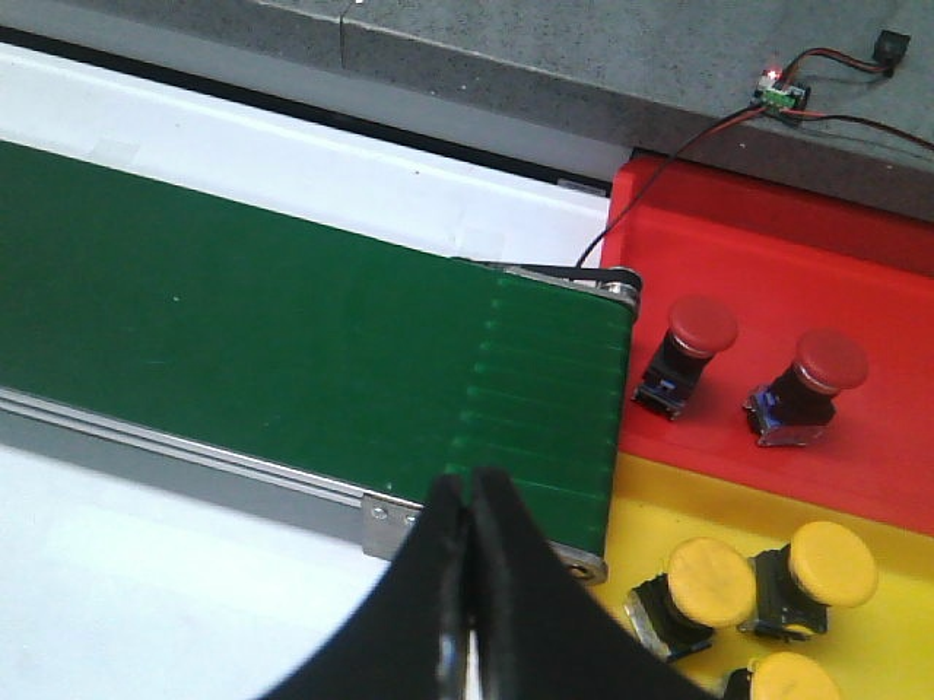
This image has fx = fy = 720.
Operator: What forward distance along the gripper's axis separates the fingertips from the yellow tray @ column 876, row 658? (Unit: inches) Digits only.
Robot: 7.5
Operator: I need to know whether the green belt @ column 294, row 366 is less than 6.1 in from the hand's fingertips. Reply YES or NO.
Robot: NO
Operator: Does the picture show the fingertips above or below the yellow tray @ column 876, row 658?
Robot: above
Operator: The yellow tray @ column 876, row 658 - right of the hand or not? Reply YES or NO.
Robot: YES
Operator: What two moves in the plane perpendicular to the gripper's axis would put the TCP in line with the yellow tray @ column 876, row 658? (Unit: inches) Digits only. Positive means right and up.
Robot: 8.2, -8.4
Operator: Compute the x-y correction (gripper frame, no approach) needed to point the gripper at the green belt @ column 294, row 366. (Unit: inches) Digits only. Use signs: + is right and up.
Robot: -3.5, -2.7
